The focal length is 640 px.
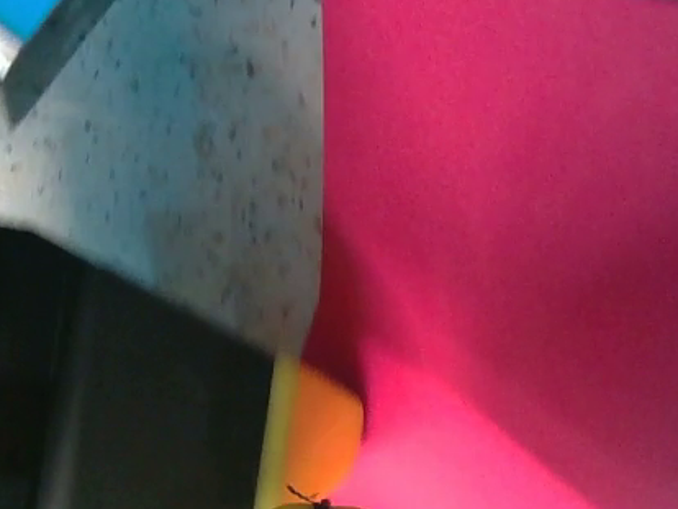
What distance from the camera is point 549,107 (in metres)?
0.12

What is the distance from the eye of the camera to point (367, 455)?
139 mm

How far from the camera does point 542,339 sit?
119mm

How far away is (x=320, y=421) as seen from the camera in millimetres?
116

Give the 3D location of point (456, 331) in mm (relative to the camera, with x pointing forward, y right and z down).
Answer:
(127, 23, 15)

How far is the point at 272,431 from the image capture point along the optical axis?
0.345 ft

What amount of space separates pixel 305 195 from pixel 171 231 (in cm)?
4.0

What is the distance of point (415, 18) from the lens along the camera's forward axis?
0.412 ft

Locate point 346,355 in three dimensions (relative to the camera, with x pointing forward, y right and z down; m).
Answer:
(0.139, 0.002, 0.022)

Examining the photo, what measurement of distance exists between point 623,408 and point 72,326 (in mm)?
94

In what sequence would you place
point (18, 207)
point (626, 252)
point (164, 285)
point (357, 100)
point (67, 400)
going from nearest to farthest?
1. point (67, 400)
2. point (626, 252)
3. point (357, 100)
4. point (164, 285)
5. point (18, 207)

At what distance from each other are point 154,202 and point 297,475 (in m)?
0.08

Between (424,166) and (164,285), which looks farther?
(164,285)

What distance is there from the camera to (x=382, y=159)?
13.1cm

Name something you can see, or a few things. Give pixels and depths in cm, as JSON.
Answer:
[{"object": "paper", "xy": [578, 231], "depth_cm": 11.5}]

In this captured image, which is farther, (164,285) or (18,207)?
(18,207)

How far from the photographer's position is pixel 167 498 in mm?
97

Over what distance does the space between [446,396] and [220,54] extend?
0.09 meters
